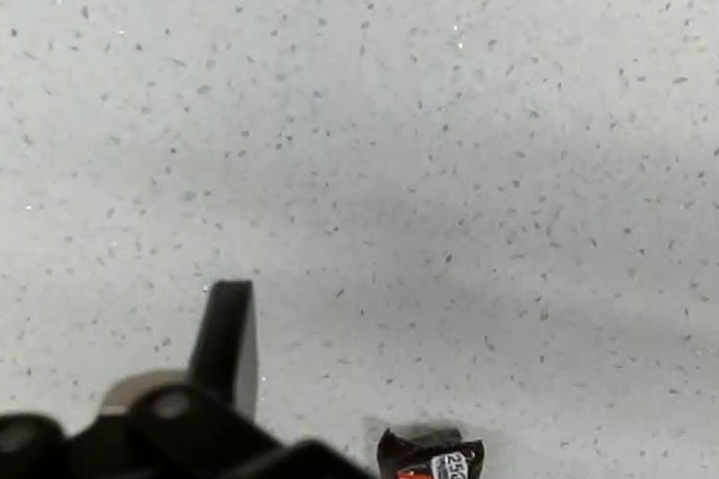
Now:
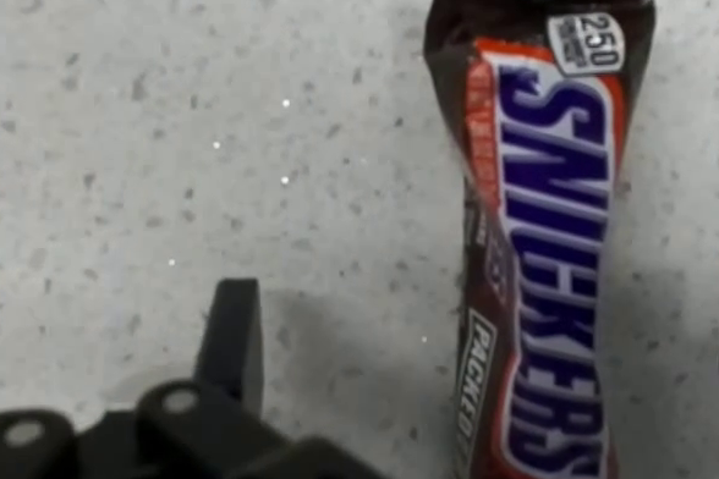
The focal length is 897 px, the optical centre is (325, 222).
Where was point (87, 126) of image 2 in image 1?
hidden
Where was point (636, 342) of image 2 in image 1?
out of view
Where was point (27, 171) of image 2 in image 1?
out of view
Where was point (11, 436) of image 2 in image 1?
on the gripper
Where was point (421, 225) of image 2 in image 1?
out of view
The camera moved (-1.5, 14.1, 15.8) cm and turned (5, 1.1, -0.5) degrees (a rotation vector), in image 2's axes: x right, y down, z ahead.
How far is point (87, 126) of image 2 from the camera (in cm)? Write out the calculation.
Match in image 1: hidden, so can't triangulate
Estimated depth: about 16.6 cm
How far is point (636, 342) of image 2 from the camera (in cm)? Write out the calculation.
Match in image 1: out of view, so can't triangulate
Estimated depth: about 17.9 cm
